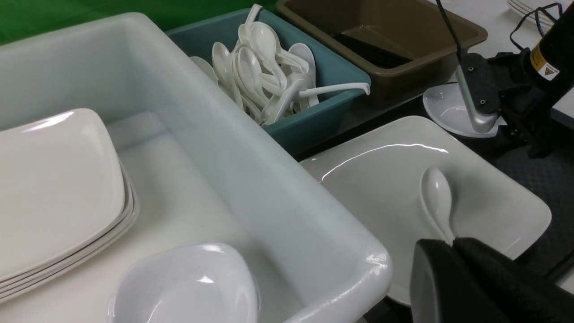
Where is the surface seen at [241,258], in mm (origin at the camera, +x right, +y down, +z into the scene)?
(-44, 85, 376)

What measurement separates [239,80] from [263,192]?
0.24 m

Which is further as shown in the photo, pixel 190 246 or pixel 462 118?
pixel 462 118

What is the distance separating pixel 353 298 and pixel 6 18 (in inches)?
21.08

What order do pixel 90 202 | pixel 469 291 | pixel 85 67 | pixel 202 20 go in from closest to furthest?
pixel 469 291 < pixel 90 202 < pixel 85 67 < pixel 202 20

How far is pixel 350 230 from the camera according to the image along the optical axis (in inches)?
11.79

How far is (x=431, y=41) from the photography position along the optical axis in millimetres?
717

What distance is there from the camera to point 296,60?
583 mm

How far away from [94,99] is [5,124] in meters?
0.11

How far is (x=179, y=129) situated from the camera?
550 millimetres

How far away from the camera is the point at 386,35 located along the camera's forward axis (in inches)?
31.40

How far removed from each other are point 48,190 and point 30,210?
30 millimetres

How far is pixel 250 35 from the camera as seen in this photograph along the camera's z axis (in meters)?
0.63

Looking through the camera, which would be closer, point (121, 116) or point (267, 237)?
point (267, 237)

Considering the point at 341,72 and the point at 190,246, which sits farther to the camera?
the point at 341,72

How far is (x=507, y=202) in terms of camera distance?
482 mm

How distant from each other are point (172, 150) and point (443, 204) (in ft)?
1.20

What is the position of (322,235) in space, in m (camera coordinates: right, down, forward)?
(0.027, 0.054, 0.321)

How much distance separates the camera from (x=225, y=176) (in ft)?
1.52

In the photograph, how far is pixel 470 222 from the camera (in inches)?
18.72

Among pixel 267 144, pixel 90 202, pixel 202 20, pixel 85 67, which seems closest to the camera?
pixel 267 144

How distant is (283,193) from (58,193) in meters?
0.28

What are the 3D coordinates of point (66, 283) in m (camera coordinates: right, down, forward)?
(-0.233, 0.122, 0.427)
